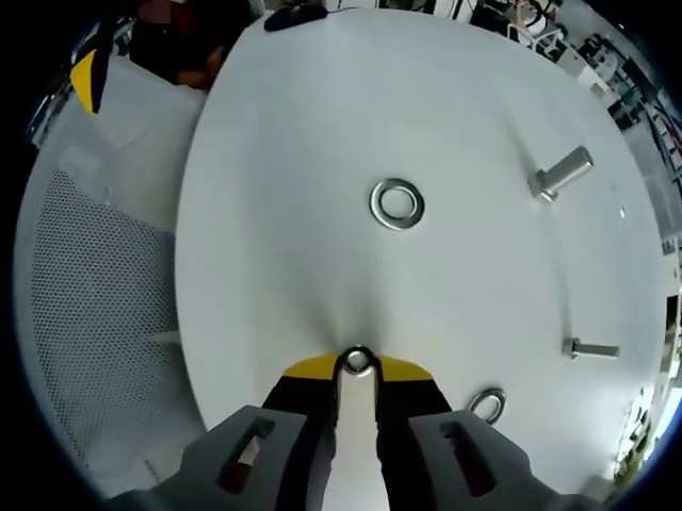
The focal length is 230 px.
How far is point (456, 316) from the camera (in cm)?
12.3
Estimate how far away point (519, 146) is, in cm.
14.9
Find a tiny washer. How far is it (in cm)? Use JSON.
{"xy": [399, 224], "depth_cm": 13.2}
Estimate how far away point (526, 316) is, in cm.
12.1
